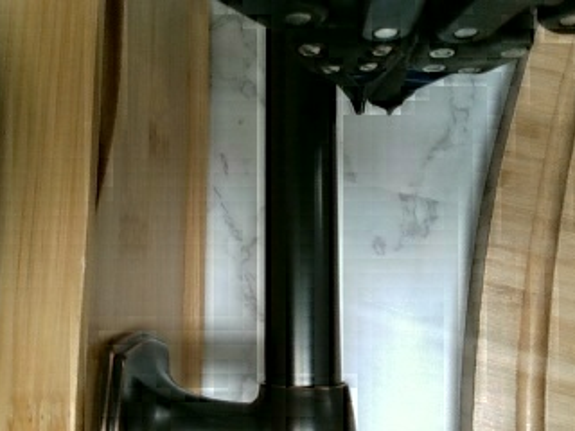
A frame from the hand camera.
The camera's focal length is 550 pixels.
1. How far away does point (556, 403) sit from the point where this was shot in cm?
The depth of point (556, 403) is 19.9 cm.
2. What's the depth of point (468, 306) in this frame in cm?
Point (468, 306) has a depth from the camera of 21.1 cm.
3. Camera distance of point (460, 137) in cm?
The distance from the camera to point (460, 137) is 21.8 cm.
